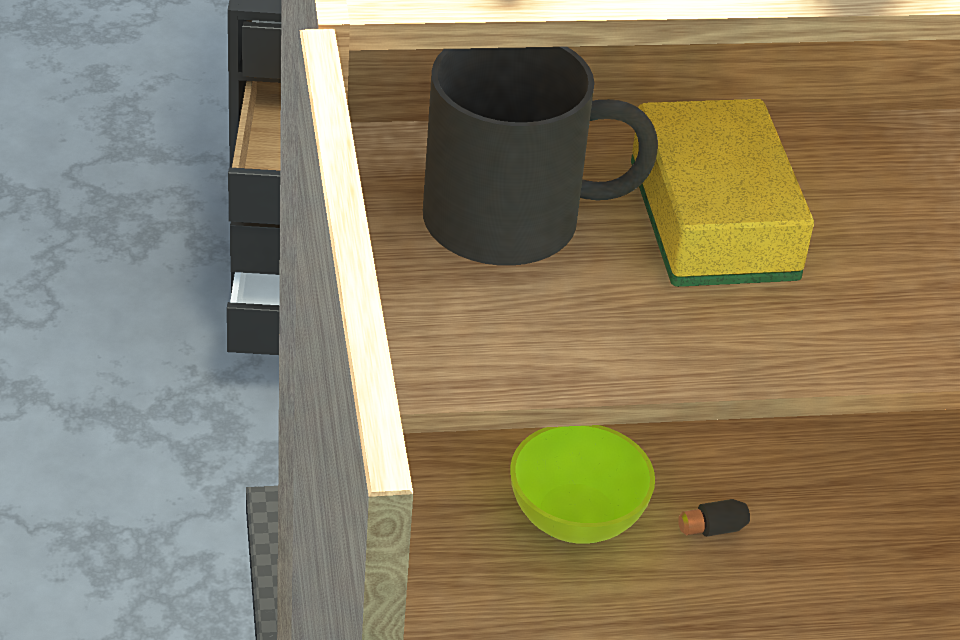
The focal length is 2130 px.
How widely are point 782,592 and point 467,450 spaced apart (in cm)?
21.1

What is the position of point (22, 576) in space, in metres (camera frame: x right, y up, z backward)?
(-0.578, -0.324, -2.688)

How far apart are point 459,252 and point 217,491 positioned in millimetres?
1775

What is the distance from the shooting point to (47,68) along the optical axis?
11.488 ft

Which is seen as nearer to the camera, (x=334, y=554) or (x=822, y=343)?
(x=334, y=554)

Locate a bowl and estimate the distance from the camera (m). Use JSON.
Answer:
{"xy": [581, 482], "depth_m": 1.285}

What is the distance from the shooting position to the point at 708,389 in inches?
40.77

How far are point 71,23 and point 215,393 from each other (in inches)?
37.05

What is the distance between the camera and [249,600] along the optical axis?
268.3 cm

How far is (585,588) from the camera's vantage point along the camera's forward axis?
122.8cm

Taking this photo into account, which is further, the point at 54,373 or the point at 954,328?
the point at 54,373

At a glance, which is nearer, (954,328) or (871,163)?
(954,328)

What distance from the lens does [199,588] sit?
106.01 inches

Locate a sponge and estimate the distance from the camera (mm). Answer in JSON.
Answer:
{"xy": [724, 195], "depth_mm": 1086}

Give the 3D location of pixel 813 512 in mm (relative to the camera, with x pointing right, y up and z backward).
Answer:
(202, -116, -1286)

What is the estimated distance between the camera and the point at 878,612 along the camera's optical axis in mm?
1230

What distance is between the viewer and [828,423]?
1345 millimetres

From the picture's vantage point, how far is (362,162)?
1.151m

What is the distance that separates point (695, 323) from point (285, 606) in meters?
0.384
